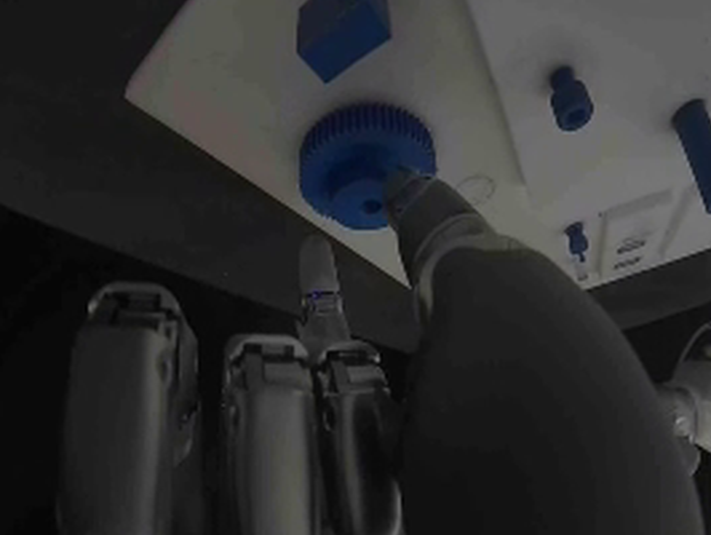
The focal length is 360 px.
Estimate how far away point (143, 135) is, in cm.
12.3
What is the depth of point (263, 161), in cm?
14.7
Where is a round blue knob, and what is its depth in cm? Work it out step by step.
Position in the image: (372, 161)
Opposite edges: (317, 212), (406, 113)
Size in pixels = sqrt((406 - 317)^2 + (212 - 113)^2) = 133 px
Physical size ≈ 5.2 cm
Depth = focal length * physical size / size in pixels = 360 * 5.2 / 133 = 14.1 cm
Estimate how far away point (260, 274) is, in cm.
24.8
